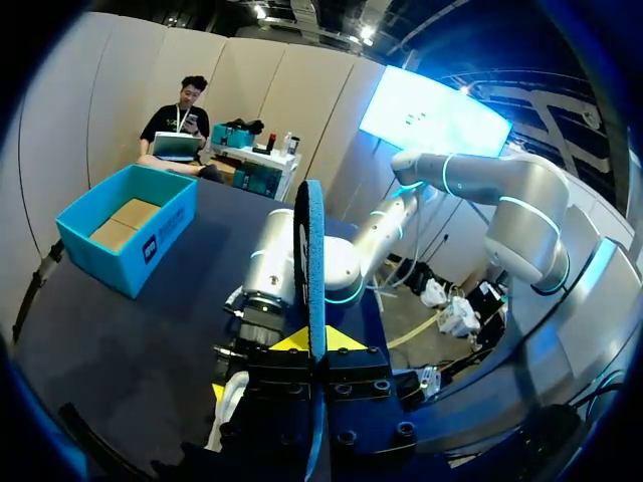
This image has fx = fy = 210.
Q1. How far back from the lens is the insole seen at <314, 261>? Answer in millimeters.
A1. Its depth is about 86 millimeters.

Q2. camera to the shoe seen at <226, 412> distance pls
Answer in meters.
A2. 0.214 meters or so.

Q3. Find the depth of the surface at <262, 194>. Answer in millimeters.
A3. The camera is 1778 millimeters from the surface at <262, 194>.

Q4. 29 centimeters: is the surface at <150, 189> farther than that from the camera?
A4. yes

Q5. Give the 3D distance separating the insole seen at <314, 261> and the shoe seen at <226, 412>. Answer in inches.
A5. Looks like 11.7 inches.

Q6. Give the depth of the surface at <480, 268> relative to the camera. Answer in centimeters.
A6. It's 212.7 centimeters away.

